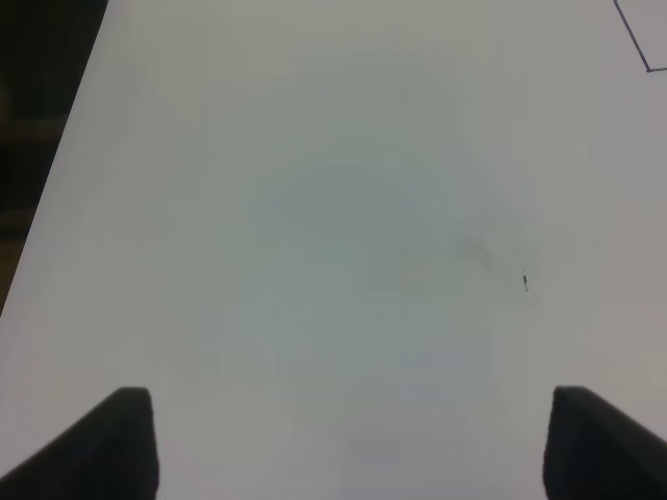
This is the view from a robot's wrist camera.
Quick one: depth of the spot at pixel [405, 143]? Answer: ~46.6 centimetres.
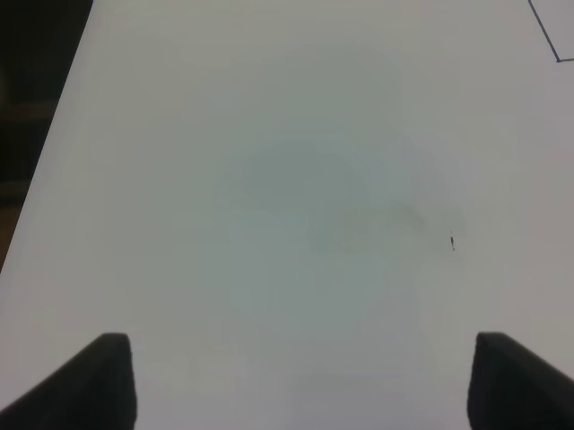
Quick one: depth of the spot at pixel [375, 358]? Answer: ~35.5 centimetres.
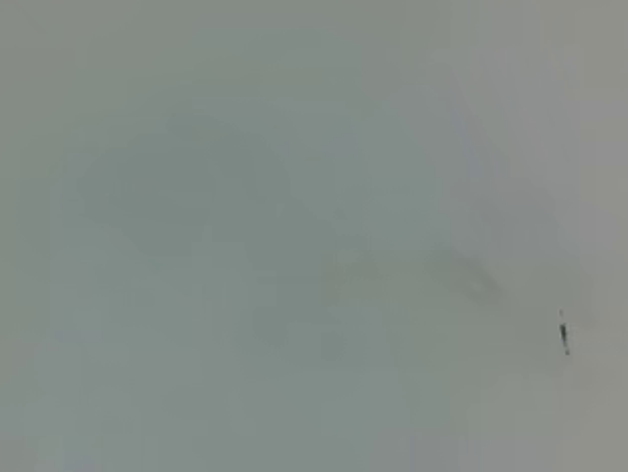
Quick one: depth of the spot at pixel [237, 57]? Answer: ~47.6 centimetres.
